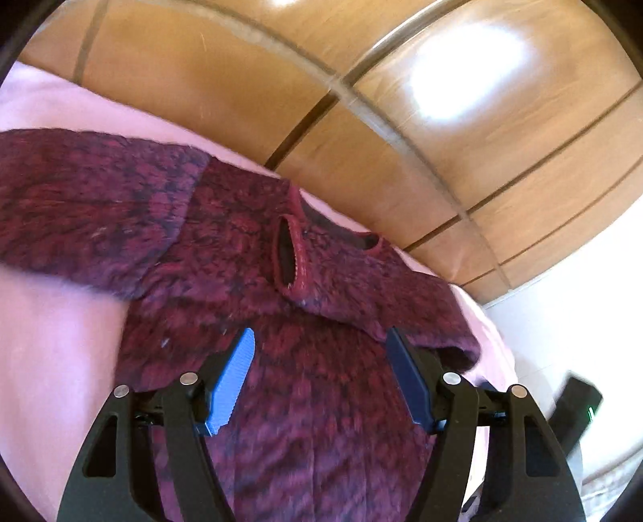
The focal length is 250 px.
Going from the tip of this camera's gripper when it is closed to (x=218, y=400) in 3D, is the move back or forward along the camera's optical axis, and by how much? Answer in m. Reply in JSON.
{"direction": "back", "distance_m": 0.060}

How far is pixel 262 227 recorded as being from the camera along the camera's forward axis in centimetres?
23.1

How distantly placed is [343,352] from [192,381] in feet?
0.513

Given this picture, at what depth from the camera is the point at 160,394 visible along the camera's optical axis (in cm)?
6.7

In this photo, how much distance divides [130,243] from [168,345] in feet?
0.237

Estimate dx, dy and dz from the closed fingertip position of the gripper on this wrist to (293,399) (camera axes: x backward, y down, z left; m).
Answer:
(-0.022, 0.058, 0.019)

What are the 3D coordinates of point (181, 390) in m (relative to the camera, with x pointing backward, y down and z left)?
(-0.068, 0.043, 0.048)

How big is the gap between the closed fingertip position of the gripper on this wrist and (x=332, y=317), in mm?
95

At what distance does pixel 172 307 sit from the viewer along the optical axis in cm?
14.0

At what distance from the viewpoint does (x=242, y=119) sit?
283 millimetres

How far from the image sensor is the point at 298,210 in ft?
0.888

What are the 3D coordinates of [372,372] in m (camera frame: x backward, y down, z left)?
(-0.217, 0.102, -0.049)

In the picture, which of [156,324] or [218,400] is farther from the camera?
[156,324]

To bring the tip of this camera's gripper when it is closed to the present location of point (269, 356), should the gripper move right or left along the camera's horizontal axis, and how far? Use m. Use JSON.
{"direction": "left", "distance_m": 0.037}

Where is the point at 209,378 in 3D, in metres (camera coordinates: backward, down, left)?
(-0.077, 0.041, 0.041)

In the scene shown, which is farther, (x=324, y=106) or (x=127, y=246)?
(x=324, y=106)

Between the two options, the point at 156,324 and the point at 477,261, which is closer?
the point at 156,324

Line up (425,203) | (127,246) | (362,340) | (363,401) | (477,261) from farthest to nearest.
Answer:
(477,261), (425,203), (362,340), (363,401), (127,246)

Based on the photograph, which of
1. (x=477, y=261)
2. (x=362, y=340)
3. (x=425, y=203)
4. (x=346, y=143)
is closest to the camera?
(x=362, y=340)

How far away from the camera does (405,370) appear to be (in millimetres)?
89

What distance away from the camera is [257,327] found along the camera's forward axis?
0.572 ft

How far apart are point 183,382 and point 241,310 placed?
0.339 ft

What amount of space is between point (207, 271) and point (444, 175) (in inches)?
16.13

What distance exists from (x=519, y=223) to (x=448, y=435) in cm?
68.3

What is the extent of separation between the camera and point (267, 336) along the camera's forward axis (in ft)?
0.573

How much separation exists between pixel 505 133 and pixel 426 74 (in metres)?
0.190

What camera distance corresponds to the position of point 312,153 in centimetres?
34.4
